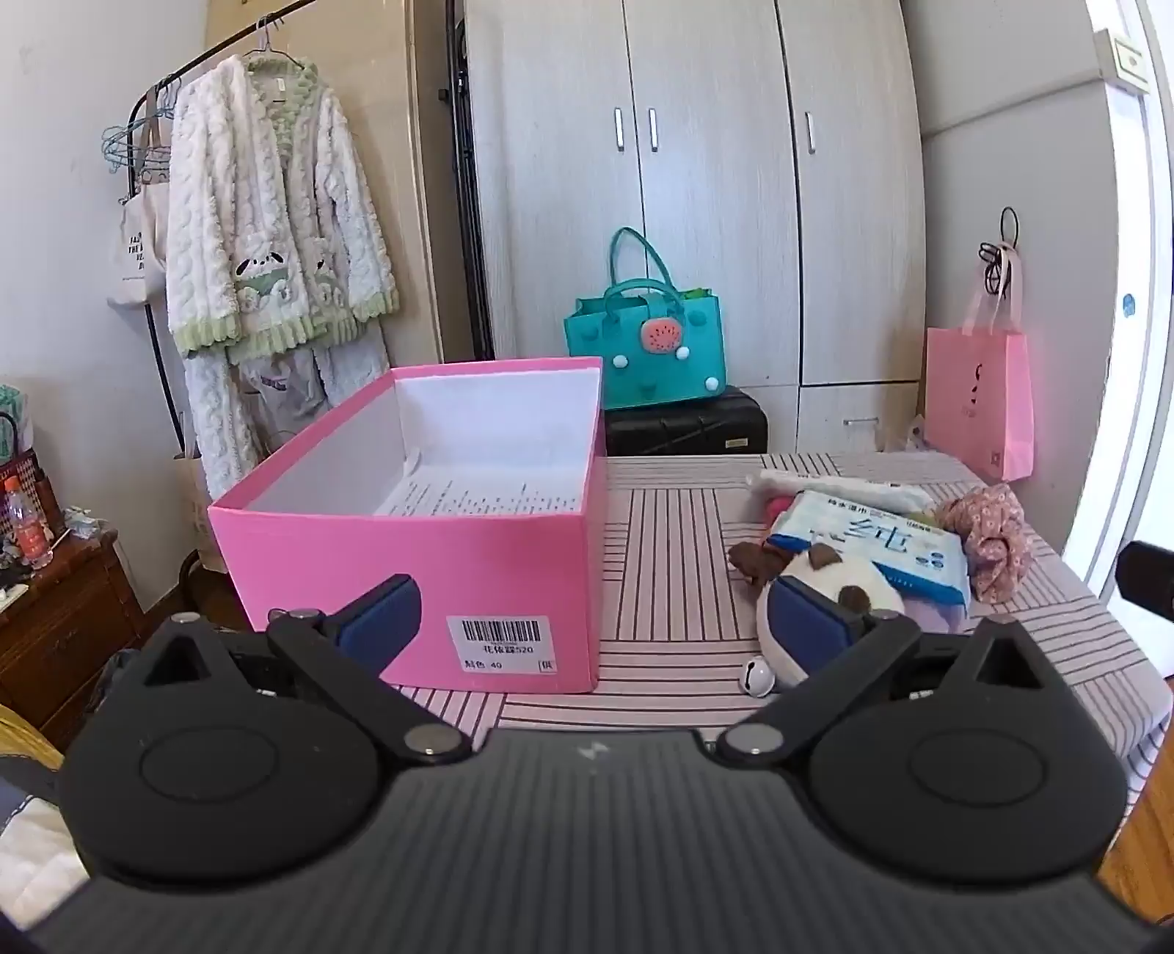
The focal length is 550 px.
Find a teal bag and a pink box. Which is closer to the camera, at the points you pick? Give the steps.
Teal bag: pixel (658, 339), depth ≈ 96.0 cm
Pink box: pixel (462, 478), depth ≈ 48.8 cm
Depths: 48.8 < 96.0
Closer to the camera: pink box
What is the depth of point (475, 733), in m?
0.237
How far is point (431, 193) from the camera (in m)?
1.171
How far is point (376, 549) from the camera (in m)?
0.225
